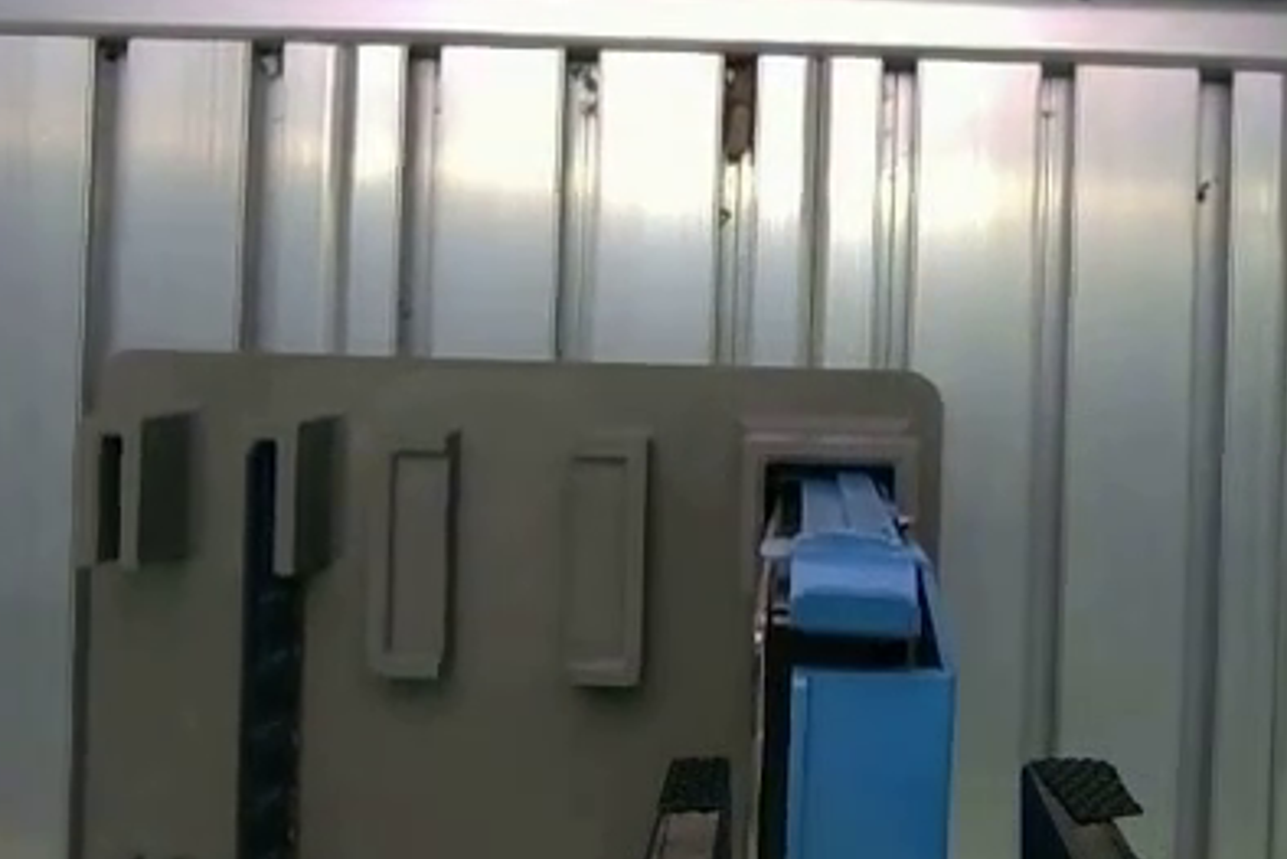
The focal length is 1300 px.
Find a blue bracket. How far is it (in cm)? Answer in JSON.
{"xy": [873, 713], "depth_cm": 16.5}
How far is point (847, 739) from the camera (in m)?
0.17
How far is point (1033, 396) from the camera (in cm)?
32.7
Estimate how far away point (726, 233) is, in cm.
33.1
